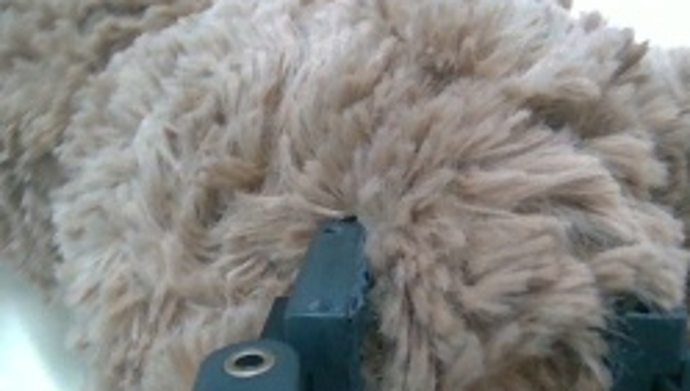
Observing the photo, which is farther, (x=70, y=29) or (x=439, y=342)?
(x=70, y=29)

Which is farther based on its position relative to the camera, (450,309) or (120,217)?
(120,217)

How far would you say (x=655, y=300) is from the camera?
2.93 inches

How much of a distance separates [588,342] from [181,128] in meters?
0.078

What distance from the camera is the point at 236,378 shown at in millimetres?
69

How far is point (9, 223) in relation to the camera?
18.8 cm

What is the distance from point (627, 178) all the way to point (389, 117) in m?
0.037

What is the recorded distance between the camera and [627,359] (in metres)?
0.073

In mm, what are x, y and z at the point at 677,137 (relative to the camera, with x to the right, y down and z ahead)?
(55, -10, 94)

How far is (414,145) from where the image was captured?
89 millimetres

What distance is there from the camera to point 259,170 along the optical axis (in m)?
0.103

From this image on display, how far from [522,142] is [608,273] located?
0.022 m

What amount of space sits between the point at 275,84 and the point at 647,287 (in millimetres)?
67

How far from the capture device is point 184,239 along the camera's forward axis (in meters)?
0.104

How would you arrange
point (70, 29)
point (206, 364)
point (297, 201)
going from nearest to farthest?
point (206, 364) → point (297, 201) → point (70, 29)

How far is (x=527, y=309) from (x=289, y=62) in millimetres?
59

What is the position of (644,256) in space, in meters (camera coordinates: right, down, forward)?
(0.040, 0.008, 0.077)

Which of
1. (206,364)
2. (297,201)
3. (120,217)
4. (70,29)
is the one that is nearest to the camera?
(206,364)

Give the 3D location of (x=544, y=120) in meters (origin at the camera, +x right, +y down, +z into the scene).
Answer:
(0.030, -0.011, 0.089)

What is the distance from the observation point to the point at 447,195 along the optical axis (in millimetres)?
86

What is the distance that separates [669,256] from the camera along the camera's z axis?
78 millimetres

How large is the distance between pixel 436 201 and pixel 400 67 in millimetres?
23

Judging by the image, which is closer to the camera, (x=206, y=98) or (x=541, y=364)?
(x=541, y=364)
